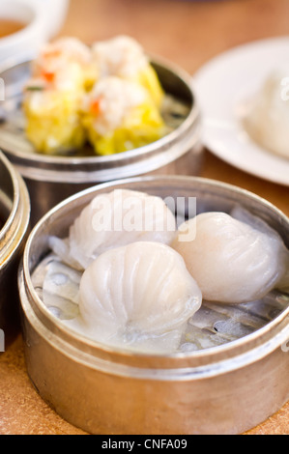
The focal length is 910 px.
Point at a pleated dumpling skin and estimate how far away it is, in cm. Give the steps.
Position in the image: (138, 297)
Opposite edges: (80, 298), (201, 295)
Span in pixels = sqrt((201 - 80)^2 + (298 - 295)^2) = 121 px
Real span: about 5.3 cm
Depth = focal length * real span / span in pixels = 910 * 5.3 / 121 = 39.9 cm
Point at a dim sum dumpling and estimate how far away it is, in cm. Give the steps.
Position in the image: (115, 226)
Opposite edges: (51, 247), (167, 208)
Span in pixels = sqrt((167 - 51)^2 + (247 - 208)^2) = 122 px
Real span: about 5.9 cm
Depth = focal length * real span / span in pixels = 910 * 5.9 / 122 = 44.0 cm
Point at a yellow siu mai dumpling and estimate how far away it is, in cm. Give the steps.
Position in the image: (121, 117)
Opposite edges: (85, 101), (163, 134)
Span in pixels = sqrt((163 - 85)^2 + (134 - 101)^2) = 85 px
Real span: about 4.8 cm
Depth = focal length * real span / span in pixels = 910 * 4.8 / 85 = 51.4 cm
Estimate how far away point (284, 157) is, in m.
0.56
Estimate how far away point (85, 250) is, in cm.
43.5
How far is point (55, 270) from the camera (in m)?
0.44
